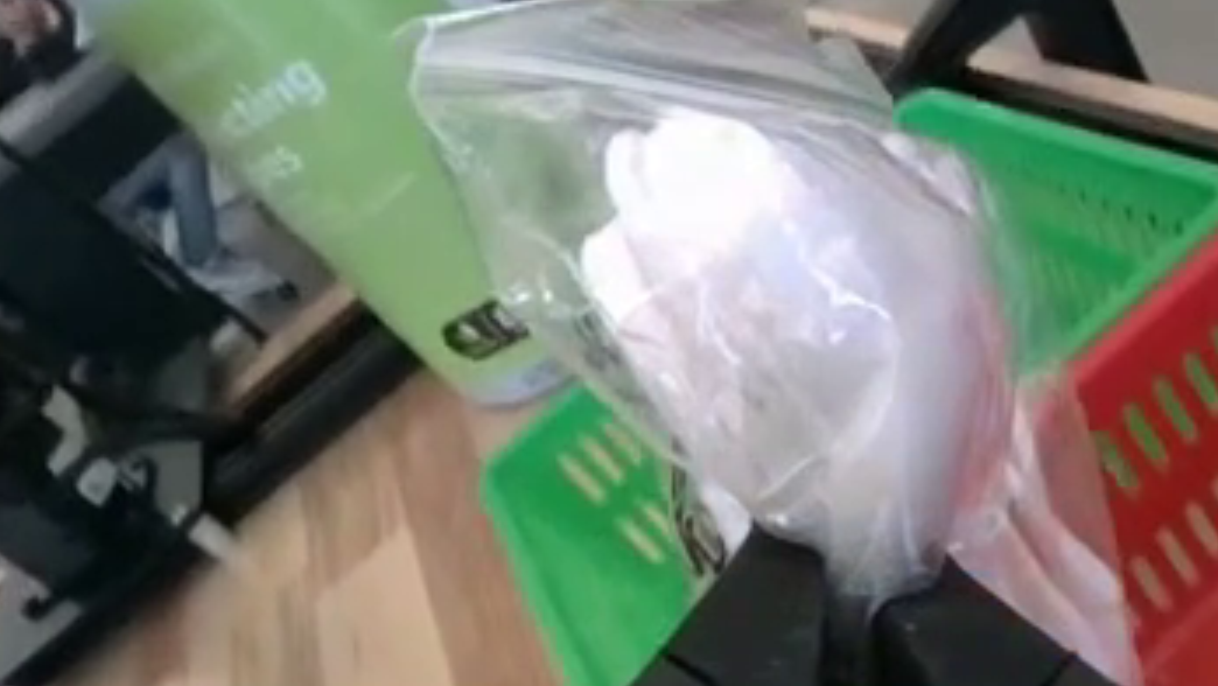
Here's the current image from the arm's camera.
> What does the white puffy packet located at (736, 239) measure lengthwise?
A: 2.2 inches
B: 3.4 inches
B: 3.4 inches
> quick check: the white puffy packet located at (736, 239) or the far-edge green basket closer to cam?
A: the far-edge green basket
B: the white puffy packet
B: the white puffy packet
